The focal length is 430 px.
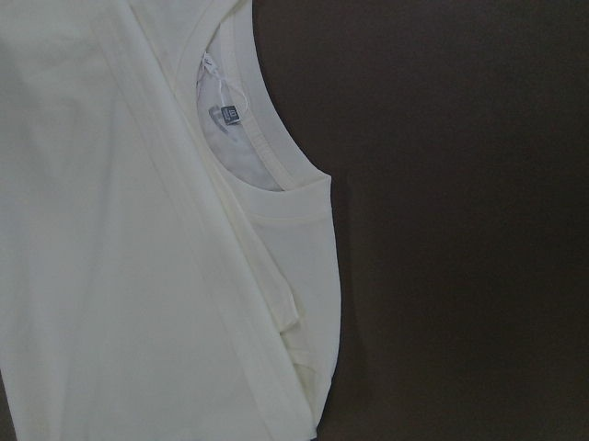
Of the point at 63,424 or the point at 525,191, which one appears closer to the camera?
the point at 525,191

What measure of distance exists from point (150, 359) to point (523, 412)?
0.265 metres

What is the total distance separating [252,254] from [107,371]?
0.161 m

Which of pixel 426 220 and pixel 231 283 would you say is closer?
pixel 426 220

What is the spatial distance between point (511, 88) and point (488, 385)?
0.615 feet

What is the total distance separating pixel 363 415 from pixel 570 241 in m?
0.170

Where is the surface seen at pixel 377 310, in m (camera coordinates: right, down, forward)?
(0.055, 0.061, 0.287)

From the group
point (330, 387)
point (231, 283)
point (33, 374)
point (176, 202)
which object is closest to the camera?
point (330, 387)

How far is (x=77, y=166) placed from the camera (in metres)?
0.376

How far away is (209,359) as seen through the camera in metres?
0.322

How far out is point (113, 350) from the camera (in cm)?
34.9

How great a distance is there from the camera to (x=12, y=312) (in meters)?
0.388

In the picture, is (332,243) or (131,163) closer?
(332,243)

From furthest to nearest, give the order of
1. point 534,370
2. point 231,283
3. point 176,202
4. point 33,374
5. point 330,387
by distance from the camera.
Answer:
point 33,374 → point 176,202 → point 231,283 → point 330,387 → point 534,370

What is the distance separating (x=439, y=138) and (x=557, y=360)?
0.504 feet

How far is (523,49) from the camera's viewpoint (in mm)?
271

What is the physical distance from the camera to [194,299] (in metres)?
0.330

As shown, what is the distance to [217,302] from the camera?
324 mm

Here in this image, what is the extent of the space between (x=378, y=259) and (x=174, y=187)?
0.565 feet

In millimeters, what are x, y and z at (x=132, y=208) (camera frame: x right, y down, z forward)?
(-137, -9, 355)

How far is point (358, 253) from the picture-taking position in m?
0.294

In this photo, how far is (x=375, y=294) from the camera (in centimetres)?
28.8

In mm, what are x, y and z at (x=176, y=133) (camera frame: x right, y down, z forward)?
(-97, -70, 347)
